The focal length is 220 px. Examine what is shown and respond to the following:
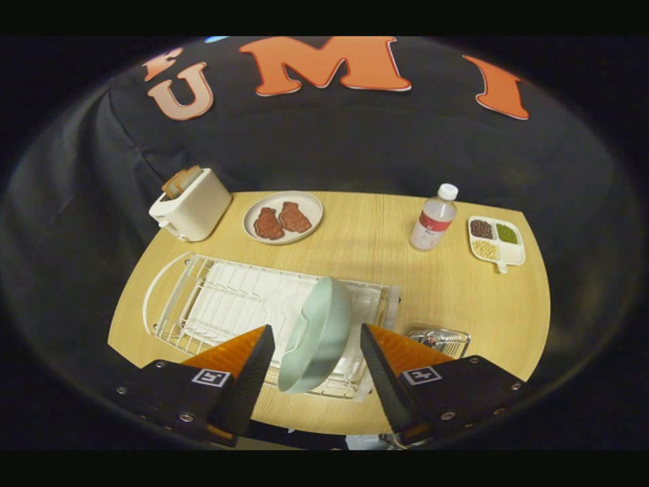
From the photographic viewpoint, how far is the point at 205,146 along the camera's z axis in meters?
0.559

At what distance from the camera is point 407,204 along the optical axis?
49.1 cm

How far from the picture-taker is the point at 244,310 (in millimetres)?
398

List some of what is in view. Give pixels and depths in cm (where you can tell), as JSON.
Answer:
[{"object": "dish rack", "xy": [196, 297], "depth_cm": 42.7}, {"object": "upright plate", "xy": [314, 335]}]

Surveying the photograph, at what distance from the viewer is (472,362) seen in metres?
0.071

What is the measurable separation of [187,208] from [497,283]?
705 millimetres

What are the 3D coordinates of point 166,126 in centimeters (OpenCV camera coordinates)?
(-51.2, -46.1, 49.4)

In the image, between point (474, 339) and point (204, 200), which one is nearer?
point (474, 339)

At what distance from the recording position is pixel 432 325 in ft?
1.115

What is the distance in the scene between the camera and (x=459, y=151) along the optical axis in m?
0.424

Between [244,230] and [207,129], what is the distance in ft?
1.256

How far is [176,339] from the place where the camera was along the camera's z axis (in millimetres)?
360

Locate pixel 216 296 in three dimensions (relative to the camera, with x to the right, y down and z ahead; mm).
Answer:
(-230, 129, 422)

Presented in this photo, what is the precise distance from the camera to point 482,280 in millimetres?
360

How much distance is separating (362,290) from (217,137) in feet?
2.000

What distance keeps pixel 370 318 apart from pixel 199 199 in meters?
0.488

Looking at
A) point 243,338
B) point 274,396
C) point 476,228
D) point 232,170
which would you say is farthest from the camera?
point 232,170

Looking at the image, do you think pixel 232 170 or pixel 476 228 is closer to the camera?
pixel 476 228
